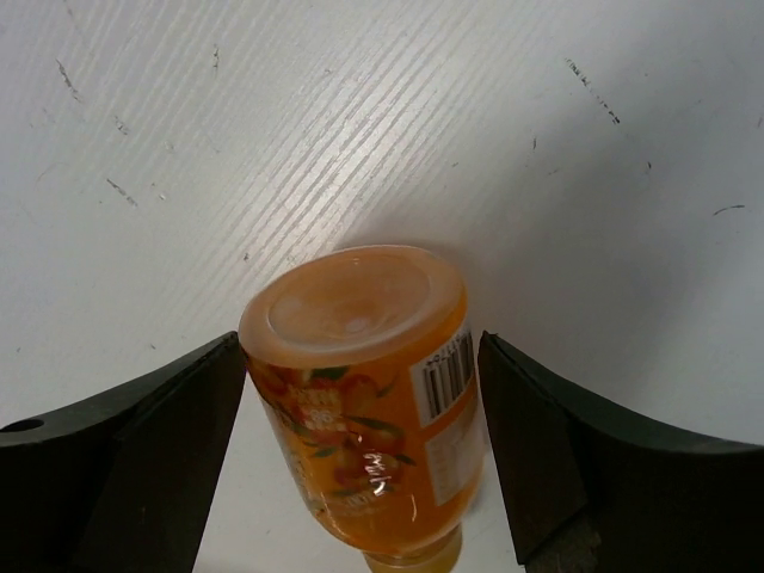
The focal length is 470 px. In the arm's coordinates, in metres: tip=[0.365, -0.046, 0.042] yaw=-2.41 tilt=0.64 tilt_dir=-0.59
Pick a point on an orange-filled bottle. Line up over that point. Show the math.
Orange-filled bottle: at (356, 340)
Spot straight below the gripper: (362, 345)
Gap right in the image ≈ 0.004 m
Gap up in the image ≈ 0.011 m
Image right, in the arm's axes = (cos(yaw), sin(yaw)) = (cos(-2.41), sin(-2.41)) = (-0.744, -0.668)
Image up, in the arm's axes = (-sin(yaw), cos(yaw)) = (0.668, -0.744)
Move = gap right * image right + gap up * image up = 0.004 * (-0.744, -0.668) + 0.011 * (0.668, -0.744) = (0.004, -0.011) m
Target = tip + move = (0.365, -0.046) + (0.004, -0.011) = (0.369, -0.057) m
Distance to move = sqrt(0.004^2 + (-0.011)^2) = 0.012 m
Lined up before moving (within 0.02 m)? 0.012 < 0.02, so yes
